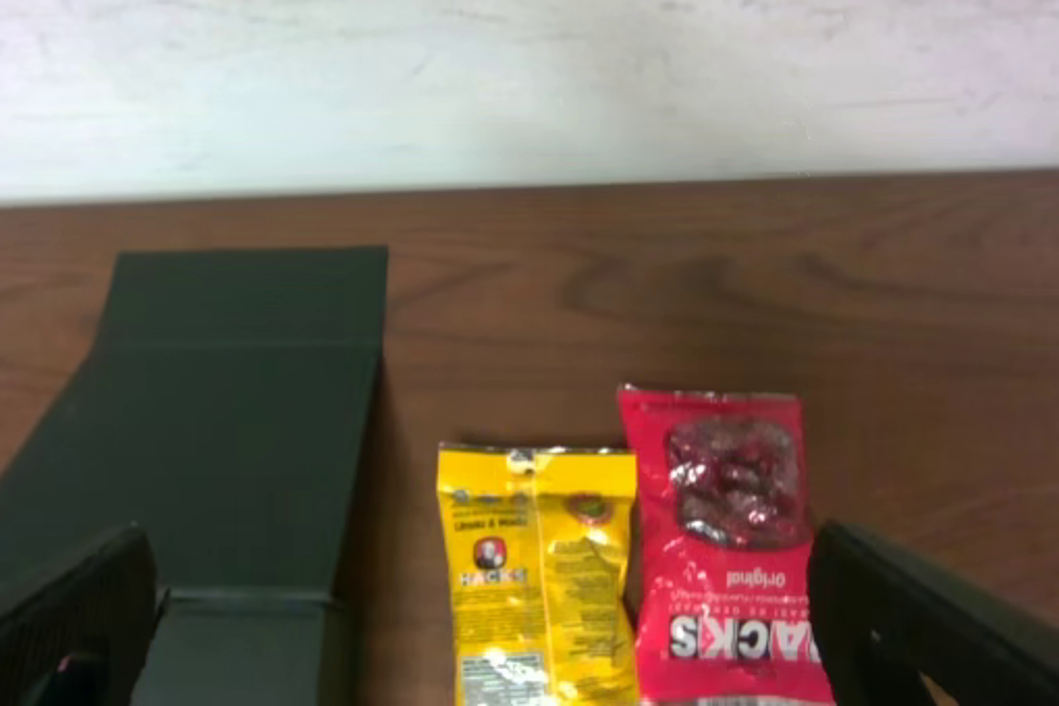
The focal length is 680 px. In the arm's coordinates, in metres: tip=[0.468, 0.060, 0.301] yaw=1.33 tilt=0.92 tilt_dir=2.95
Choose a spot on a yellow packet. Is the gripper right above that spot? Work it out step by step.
Yellow packet: at (534, 501)
Where the gripper would land: (508, 655)
Offset right in the image ≈ 0.016 m
Offset up in the image ≈ 0.079 m
Image right, in the arm's axes = (cos(yaw), sin(yaw)) = (cos(1.33), sin(1.33)) = (0.238, 0.971)
Image up, in the arm's axes = (-sin(yaw), cos(yaw)) = (-0.971, 0.238)
Move = offset right * image right + offset up * image up = 0.016 * (0.238, 0.971) + 0.079 * (-0.971, 0.238) = (-0.073, 0.034) m
Target = tip + move = (0.468, 0.060) + (-0.073, 0.034) = (0.395, 0.094) m
Distance to move = sqrt((-0.073)^2 + 0.034^2) = 0.081 m
Lined up (within 0.02 m)? 0.081 >= 0.02, so no
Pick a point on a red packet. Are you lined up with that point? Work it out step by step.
Red packet: at (723, 642)
Where the gripper would land: (508, 655)
Offset right in the image ≈ 0.112 m
Offset up in the image ≈ 0.007 m
Image right, in the arm's axes = (cos(yaw), sin(yaw)) = (cos(1.33), sin(1.33)) = (0.238, 0.971)
Image up, in the arm's axes = (-sin(yaw), cos(yaw)) = (-0.971, 0.238)
Move = offset right * image right + offset up * image up = 0.112 * (0.238, 0.971) + 0.007 * (-0.971, 0.238) = (0.020, 0.110) m
Target = tip + move = (0.468, 0.060) + (0.020, 0.110) = (0.488, 0.170) m
Distance to move = sqrt(0.020^2 + 0.110^2) = 0.112 m
Lined up (within 0.02 m)? 0.112 >= 0.02, so no
